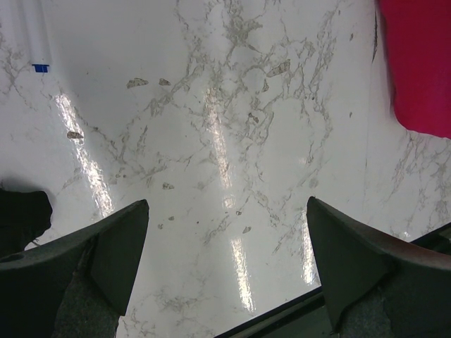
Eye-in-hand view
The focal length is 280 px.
From the hand's current position, the crimson red cloth t-shirt at pixel (417, 24) is to the right.
For the fingertips to be even with the crimson red cloth t-shirt at pixel (417, 24), the arm must advance 18.4 centimetres.
